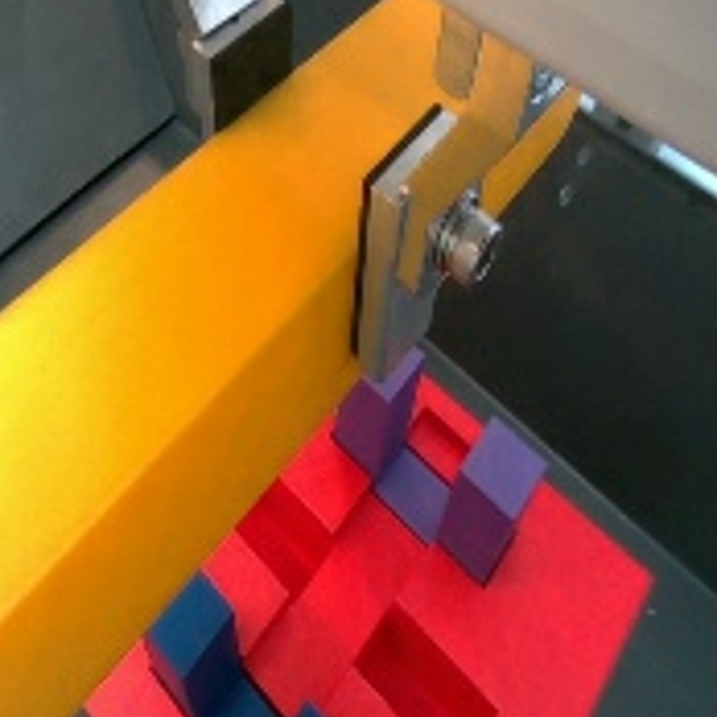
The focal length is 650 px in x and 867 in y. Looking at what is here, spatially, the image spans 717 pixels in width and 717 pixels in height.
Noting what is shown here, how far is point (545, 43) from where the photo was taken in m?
0.064

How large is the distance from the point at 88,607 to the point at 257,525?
29.8 cm

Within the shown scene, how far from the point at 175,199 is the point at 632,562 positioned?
307 millimetres

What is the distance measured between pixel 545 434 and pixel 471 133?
34.9 cm

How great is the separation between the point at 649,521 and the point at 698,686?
0.243 feet

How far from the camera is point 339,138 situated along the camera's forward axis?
0.442 ft

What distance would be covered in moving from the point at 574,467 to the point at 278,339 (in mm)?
365

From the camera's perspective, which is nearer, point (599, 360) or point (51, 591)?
point (51, 591)

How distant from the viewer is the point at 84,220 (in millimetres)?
499

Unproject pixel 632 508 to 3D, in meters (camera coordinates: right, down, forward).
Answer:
(0.169, 0.071, 0.418)

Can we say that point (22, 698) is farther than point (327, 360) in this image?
No

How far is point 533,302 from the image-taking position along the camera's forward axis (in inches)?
15.54

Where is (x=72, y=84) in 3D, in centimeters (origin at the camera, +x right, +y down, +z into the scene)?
(-23.3, -16.8, 50.6)

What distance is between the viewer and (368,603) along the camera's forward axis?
335 millimetres

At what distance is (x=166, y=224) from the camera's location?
4.63 inches

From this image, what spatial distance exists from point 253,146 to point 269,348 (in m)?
0.041

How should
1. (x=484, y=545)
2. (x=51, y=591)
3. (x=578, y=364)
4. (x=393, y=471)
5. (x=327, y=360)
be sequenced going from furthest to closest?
1. (x=578, y=364)
2. (x=393, y=471)
3. (x=484, y=545)
4. (x=327, y=360)
5. (x=51, y=591)

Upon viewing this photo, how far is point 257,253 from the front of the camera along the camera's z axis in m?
0.115

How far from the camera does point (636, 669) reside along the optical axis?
14.93 inches

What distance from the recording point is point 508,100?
10.4 centimetres

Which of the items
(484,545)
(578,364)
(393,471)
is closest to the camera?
(484,545)

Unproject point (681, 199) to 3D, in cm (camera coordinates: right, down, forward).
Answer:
(14.6, -5.4, 31.4)

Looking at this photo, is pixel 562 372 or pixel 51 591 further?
pixel 562 372
